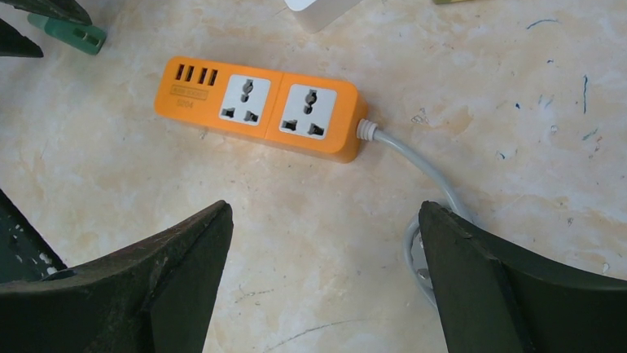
Side to side, the width of the yellow adapter at x=292, y=112 is about 0.050 m.
